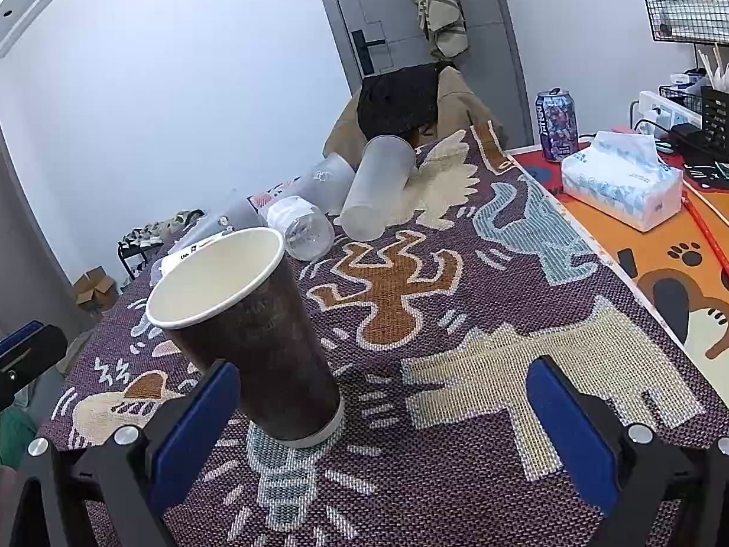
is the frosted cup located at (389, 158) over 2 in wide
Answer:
Yes
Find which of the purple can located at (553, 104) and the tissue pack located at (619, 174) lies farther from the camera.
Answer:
The purple can
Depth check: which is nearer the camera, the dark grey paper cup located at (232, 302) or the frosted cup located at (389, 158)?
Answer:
The dark grey paper cup
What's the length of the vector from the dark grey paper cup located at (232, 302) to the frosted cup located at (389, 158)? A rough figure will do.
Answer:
About 17 in
